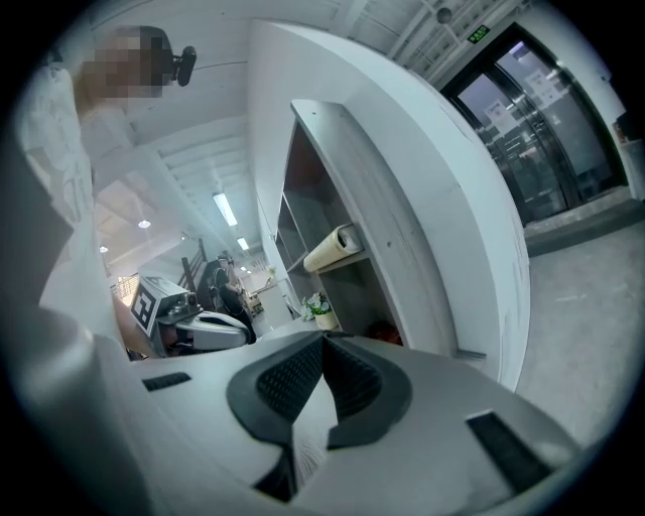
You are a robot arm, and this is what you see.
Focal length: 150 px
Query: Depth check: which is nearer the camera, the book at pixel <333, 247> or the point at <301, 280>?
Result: The book at pixel <333, 247> is nearer the lens.
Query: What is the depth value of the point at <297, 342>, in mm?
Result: The depth is 82 mm.
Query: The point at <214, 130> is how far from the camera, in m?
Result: Approximately 1.317 m.
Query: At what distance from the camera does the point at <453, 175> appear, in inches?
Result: Roughly 6.7 in.
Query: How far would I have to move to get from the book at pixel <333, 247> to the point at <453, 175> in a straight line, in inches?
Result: Just about 8.5 in.
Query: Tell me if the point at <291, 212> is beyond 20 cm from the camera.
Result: Yes.
